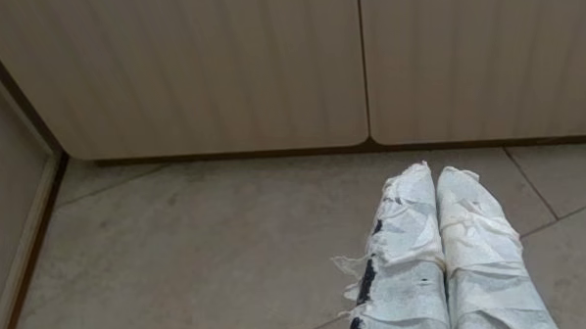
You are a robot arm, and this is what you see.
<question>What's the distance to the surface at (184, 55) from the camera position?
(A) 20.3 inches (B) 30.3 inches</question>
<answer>B</answer>
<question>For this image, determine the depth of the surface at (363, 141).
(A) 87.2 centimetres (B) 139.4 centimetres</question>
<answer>A</answer>
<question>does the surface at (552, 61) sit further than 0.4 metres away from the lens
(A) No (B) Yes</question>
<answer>B</answer>
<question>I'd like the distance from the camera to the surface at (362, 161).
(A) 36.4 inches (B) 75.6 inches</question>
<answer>A</answer>
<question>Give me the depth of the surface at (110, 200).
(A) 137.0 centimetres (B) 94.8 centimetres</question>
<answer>B</answer>
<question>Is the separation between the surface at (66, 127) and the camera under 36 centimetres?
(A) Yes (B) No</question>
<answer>B</answer>
